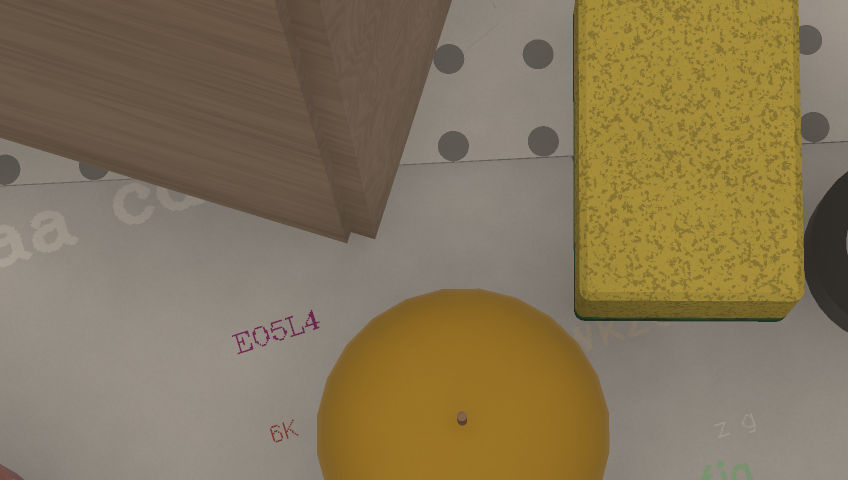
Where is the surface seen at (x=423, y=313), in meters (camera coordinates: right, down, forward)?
(0.000, 0.019, 0.607)

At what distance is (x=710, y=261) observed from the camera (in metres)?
0.626

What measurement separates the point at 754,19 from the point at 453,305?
4.59 inches

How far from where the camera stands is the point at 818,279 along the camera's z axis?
64.9 cm

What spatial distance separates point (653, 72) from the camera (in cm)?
63.6

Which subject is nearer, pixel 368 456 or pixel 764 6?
pixel 368 456

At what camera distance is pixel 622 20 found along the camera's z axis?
2.096 ft

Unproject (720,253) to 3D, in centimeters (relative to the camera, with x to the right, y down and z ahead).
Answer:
(7.9, 0.4, 62.6)

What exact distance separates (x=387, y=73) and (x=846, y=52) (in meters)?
0.166

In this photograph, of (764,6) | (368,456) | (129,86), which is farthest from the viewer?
(764,6)

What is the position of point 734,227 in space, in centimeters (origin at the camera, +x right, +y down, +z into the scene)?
(8.3, -0.3, 62.8)

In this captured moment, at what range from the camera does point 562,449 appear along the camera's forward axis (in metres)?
0.596

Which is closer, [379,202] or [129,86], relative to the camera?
[129,86]

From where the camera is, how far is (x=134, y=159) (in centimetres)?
64.3

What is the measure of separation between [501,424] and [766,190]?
10.2cm

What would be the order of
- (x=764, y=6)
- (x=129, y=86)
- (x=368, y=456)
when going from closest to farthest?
(x=129, y=86)
(x=368, y=456)
(x=764, y=6)

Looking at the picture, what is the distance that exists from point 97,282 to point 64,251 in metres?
0.013

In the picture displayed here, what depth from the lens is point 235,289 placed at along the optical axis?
26.37 inches

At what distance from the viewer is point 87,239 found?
67.3cm

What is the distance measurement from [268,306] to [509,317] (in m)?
0.091

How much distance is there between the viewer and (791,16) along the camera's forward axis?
2.093 feet

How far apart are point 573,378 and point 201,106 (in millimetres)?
127
